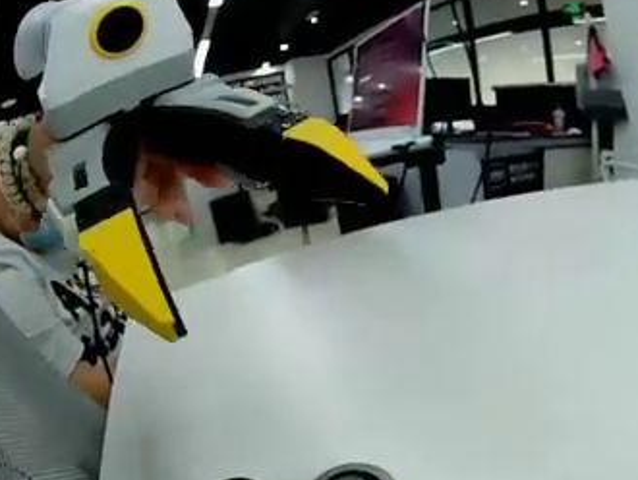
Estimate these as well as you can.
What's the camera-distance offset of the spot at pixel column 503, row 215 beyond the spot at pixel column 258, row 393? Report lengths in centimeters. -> about 28.3 cm
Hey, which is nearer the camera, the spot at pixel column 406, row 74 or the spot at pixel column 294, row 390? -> the spot at pixel column 294, row 390
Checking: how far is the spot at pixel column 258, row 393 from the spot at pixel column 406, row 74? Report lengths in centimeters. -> about 54.7 cm
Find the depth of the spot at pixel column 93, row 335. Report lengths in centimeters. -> about 59.2 cm
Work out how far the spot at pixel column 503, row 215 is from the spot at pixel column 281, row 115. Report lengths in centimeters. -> about 44.8 cm
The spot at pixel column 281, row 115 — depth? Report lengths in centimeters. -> about 18.7 cm
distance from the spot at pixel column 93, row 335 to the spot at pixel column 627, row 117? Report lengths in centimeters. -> about 244.7 cm
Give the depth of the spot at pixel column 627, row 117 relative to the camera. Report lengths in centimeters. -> about 171.5 cm
